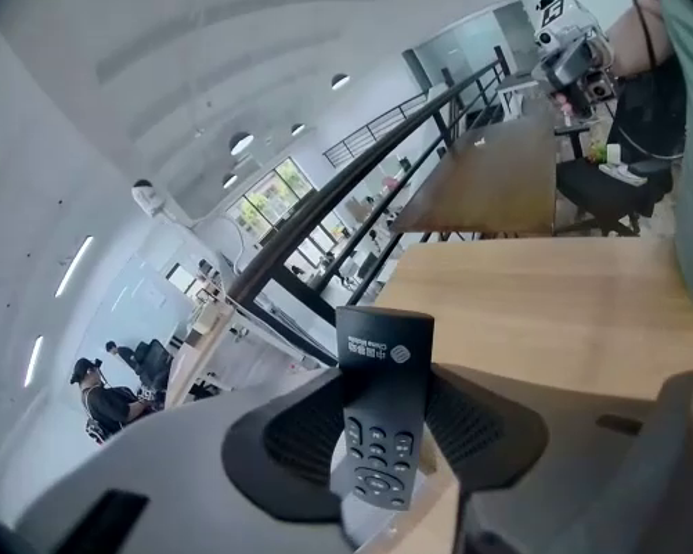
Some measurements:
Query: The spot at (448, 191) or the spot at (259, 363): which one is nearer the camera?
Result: Closer: the spot at (448, 191)
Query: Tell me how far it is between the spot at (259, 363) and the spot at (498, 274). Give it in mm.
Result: Roughly 2693 millimetres in a straight line.
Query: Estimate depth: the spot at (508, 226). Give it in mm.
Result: Somewhere near 443 millimetres.
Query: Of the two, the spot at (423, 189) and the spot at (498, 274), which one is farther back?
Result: the spot at (423, 189)
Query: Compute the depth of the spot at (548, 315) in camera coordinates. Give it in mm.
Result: The camera is 262 millimetres from the spot at (548, 315).
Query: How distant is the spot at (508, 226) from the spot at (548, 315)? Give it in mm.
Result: ~285 millimetres
